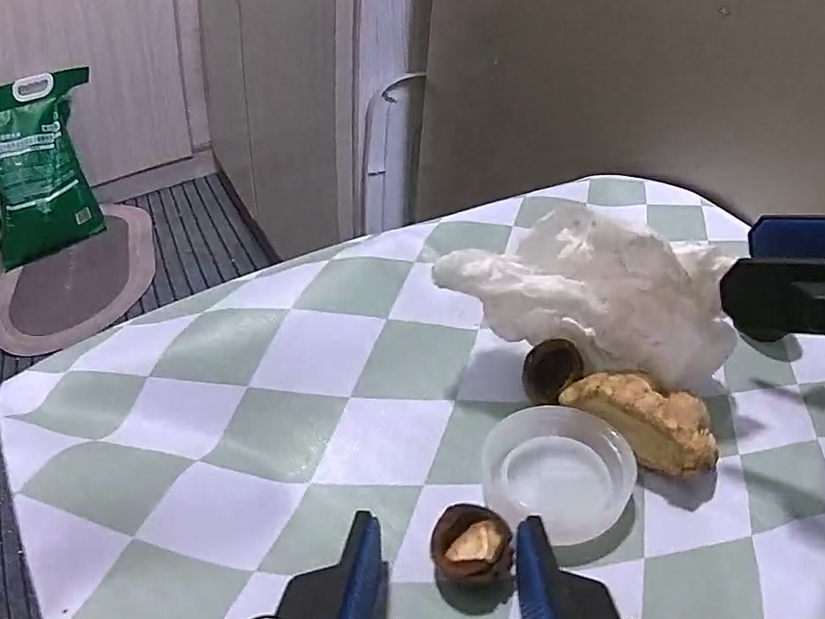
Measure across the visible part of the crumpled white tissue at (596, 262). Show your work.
Physical size ≈ 3.8 cm
Edges: (573, 341), (611, 216)
Size in the image = √((611 - 573)² + (341 - 216)²) = 131 px
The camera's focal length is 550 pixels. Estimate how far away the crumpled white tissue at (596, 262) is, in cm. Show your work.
Depth = focal length × physical size / size in the image = 550 × 3.8 / 131 = 16.0 cm
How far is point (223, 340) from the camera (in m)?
0.160
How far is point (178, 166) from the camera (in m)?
1.192
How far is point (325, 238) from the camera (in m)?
0.643
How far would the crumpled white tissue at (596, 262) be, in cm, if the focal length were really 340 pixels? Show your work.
Depth = focal length × physical size / size in the image = 340 × 3.8 / 131 = 9.9 cm
